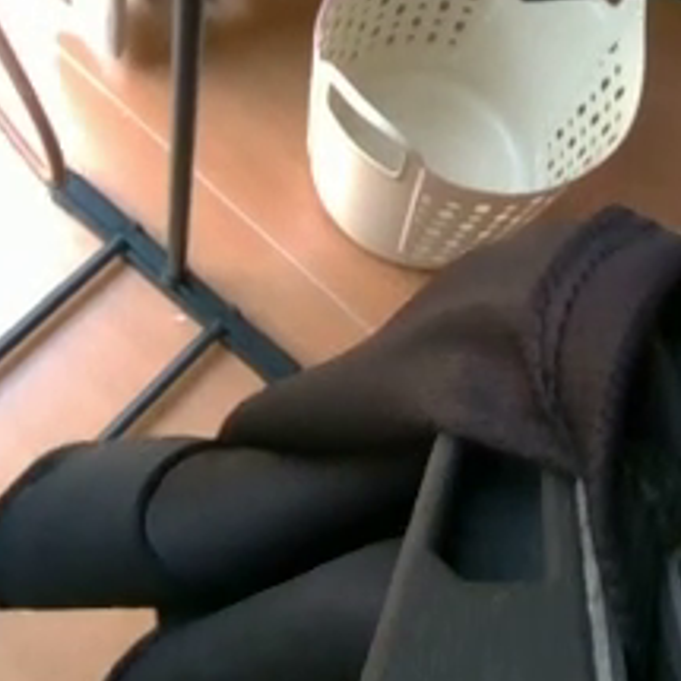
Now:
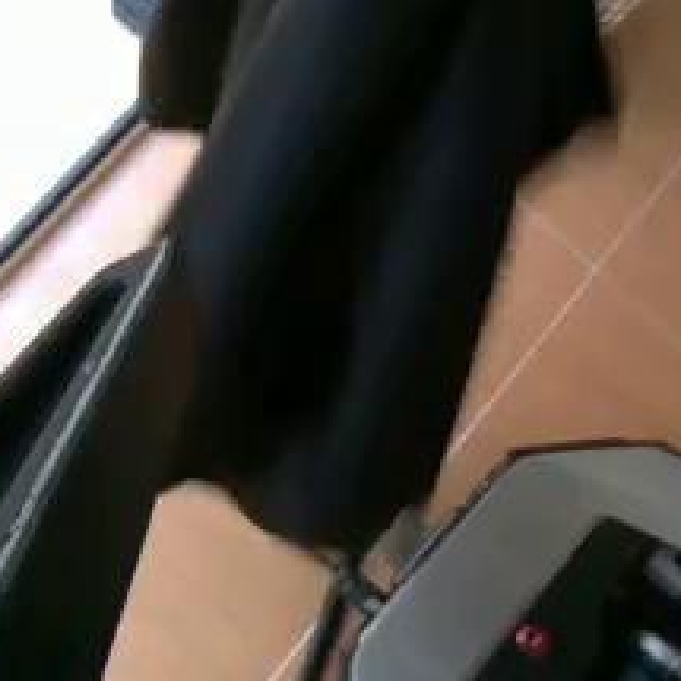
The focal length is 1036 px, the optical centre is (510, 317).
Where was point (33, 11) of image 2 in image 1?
out of view
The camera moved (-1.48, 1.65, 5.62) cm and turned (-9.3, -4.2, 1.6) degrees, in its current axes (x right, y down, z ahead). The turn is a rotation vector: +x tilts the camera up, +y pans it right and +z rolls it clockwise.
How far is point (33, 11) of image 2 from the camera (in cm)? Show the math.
In image 1: out of view, so can't triangulate
Depth ≈ 123.9 cm
